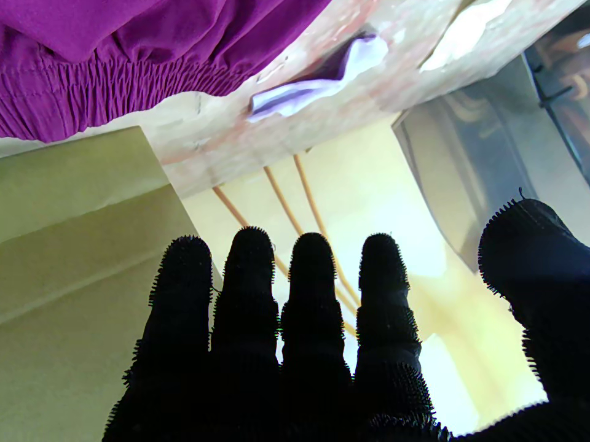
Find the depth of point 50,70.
roughly 0.182 m
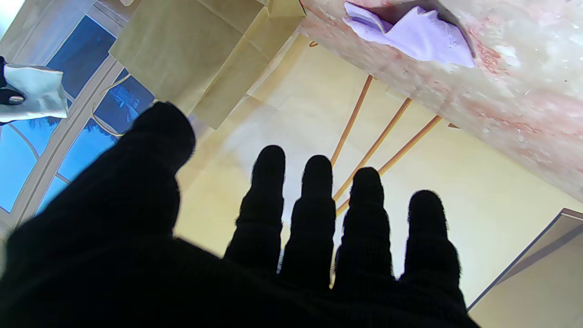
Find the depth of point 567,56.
roughly 0.174 m
